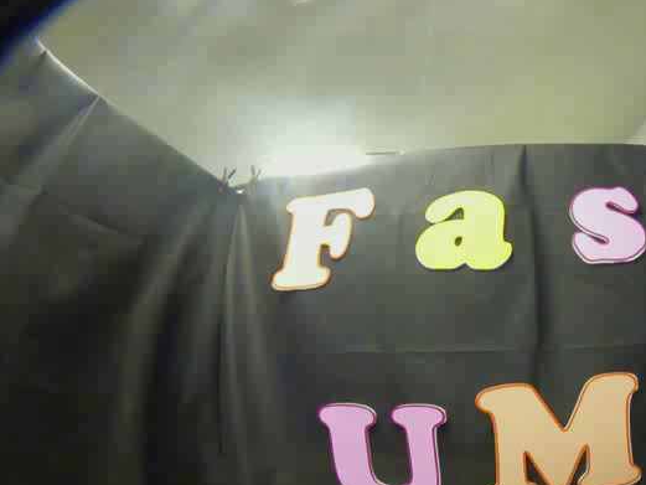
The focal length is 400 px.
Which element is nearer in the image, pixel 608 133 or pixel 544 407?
pixel 544 407

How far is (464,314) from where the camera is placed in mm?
769

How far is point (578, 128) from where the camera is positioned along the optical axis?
1965 mm

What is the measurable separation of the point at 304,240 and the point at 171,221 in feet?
1.250

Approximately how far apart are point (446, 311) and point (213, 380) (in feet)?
2.152

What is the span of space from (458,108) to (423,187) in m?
1.432

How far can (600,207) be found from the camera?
0.737 meters

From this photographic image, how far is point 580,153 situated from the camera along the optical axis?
2.719 ft

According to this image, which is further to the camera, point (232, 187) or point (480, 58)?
point (480, 58)

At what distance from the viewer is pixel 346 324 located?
0.897 m

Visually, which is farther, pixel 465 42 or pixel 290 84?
pixel 290 84

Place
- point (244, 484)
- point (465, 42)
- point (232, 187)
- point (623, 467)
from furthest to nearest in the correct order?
point (465, 42)
point (232, 187)
point (244, 484)
point (623, 467)

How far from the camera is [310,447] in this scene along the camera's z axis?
2.707 ft

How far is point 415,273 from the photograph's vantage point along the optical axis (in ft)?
2.854

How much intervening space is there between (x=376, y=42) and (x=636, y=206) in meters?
1.539

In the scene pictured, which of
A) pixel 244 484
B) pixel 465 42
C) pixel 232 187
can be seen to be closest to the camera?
pixel 244 484

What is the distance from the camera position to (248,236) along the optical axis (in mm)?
1195

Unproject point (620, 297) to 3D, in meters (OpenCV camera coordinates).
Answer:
(0.595, 0.106, 0.630)

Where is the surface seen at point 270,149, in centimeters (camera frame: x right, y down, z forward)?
(-40.2, -71.8, 268.0)

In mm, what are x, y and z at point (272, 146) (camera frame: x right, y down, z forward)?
(-398, -743, 2697)

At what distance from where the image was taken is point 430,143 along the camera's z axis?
2.466 m

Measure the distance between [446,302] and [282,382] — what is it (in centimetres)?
45.9

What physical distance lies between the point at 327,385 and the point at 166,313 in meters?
0.456
